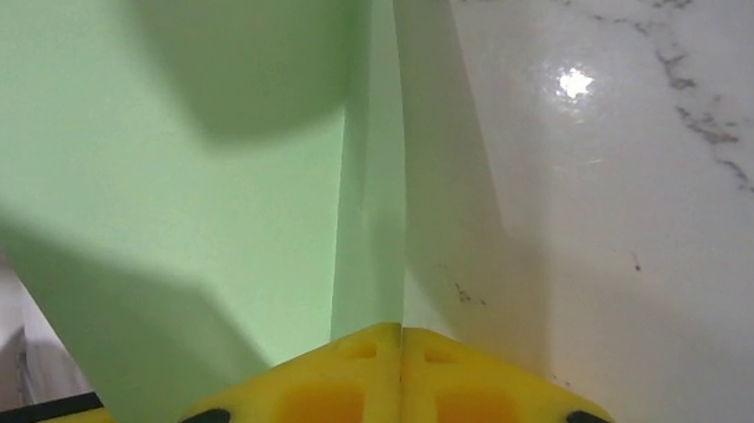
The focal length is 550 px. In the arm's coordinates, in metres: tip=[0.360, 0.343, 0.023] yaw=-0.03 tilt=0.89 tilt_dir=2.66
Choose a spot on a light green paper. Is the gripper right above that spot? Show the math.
Light green paper: pixel (179, 93)
Spot straight below the gripper: (435, 342)
Offset right in the picture: about -0.045 m
Offset up in the picture: about 0.046 m
Picture right, in the arm's axes = (cos(yaw), sin(yaw)) = (cos(-0.03), sin(-0.03)) = (1.000, -0.030)
Picture up, in the arm's axes = (-sin(yaw), cos(yaw)) = (0.030, 1.000)
Move = offset right * picture right + offset up * picture up = -0.045 * (1.000, -0.030) + 0.046 * (0.030, 1.000) = (-0.044, 0.047) m
Goal = tip + move = (0.360, 0.343) + (-0.044, 0.047) = (0.316, 0.390) m
Distance to move = sqrt((-0.044)^2 + 0.047^2) = 0.064 m
Lined up (within 0.02 m)? 0.064 >= 0.02, so no
